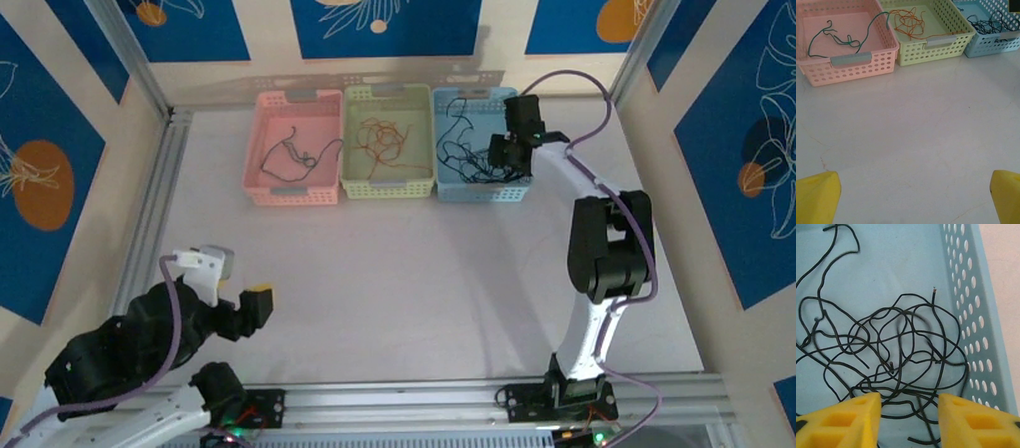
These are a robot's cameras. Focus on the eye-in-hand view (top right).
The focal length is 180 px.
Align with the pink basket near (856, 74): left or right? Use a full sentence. Aligning the TCP with the pink basket near (856, 74) requires a shift to the left.
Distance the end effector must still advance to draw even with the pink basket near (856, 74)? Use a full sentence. For the fingertips to be even with the pink basket near (856, 74), the arm must advance 34.2 centimeters.
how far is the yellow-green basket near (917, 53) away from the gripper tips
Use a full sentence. Distance from the claw tips to the yellow-green basket near (917, 53) is estimated at 39.9 centimeters.
